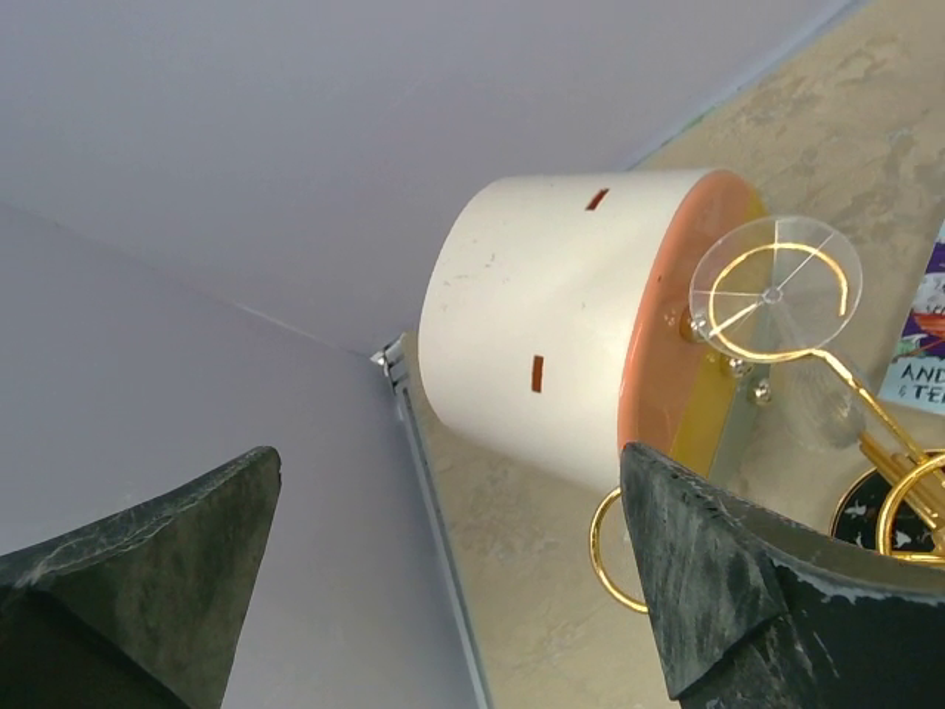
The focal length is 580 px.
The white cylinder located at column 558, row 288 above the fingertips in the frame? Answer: yes
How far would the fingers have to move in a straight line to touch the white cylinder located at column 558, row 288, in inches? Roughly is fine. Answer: 8 inches
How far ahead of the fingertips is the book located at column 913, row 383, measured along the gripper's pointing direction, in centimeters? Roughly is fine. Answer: 18 centimeters
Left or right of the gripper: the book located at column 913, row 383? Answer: right
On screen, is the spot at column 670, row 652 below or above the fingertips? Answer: below
